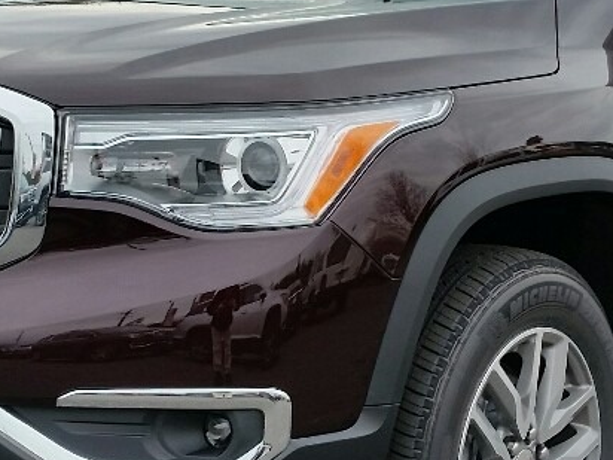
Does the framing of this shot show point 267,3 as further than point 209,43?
Yes

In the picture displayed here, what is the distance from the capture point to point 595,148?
3100 mm

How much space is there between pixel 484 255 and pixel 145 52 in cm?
75

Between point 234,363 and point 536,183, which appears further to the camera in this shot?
point 536,183

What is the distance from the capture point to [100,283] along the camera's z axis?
8.22ft

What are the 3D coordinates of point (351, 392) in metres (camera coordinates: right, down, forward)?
(0.08, 0.27, 2.59)

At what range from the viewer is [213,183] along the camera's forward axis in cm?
255

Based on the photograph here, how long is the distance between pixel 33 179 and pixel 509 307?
2.98 ft

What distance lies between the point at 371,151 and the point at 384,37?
31 centimetres

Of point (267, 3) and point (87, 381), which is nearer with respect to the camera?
point (87, 381)

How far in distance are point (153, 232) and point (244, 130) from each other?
0.74 ft

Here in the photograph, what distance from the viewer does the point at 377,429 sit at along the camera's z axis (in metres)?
2.64

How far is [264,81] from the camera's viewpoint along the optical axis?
2617 millimetres

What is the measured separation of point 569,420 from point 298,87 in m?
0.95

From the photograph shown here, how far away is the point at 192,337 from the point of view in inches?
97.6

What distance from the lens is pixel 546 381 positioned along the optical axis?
305 cm

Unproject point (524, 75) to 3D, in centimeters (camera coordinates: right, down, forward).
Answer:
(42, -30, 301)

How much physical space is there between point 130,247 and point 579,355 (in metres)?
1.03

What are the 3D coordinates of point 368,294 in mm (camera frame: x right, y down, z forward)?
(103, 106, 2592)

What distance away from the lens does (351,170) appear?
260cm

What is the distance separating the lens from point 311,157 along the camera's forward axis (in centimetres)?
258
